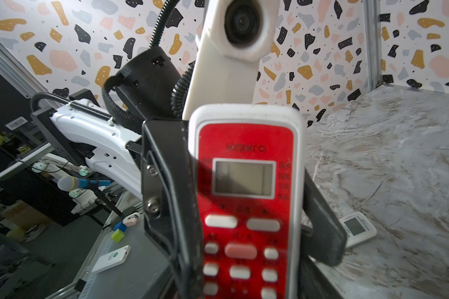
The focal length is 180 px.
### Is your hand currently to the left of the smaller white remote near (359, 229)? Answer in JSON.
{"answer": true}

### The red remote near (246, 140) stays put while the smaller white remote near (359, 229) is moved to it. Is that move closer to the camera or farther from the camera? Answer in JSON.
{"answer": "closer"}

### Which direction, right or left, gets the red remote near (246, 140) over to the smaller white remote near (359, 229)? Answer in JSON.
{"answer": "right"}

